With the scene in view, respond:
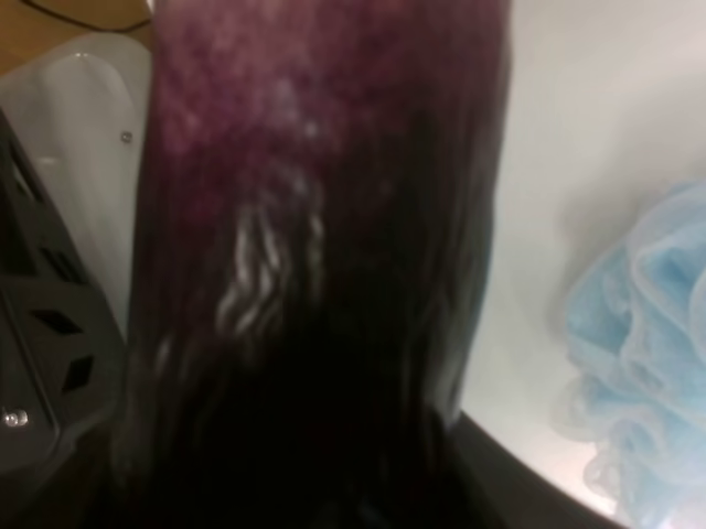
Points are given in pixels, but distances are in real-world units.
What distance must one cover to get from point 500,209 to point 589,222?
0.04m

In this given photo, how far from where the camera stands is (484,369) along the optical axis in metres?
0.33

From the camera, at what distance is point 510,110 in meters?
0.31

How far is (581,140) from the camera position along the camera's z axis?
30.2cm

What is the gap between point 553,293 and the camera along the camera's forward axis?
1.031 ft

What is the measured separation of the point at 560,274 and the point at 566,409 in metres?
0.06

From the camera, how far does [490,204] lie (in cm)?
31.0

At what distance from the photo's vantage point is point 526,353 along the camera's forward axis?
1.054ft

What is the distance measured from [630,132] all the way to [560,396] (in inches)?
4.86

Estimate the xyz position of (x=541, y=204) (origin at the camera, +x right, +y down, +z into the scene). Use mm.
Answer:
(83, -34, 310)

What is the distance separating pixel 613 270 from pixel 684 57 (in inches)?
3.69

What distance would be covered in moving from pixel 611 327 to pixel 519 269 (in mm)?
48

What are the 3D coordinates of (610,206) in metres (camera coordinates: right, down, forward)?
(0.111, -0.032, 0.303)

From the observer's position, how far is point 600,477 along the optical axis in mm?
315

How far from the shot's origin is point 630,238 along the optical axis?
294 mm

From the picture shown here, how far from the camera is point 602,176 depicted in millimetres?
302

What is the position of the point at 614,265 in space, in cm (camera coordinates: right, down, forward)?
(11.2, -0.6, 29.9)

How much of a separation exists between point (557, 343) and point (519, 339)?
0.02 m
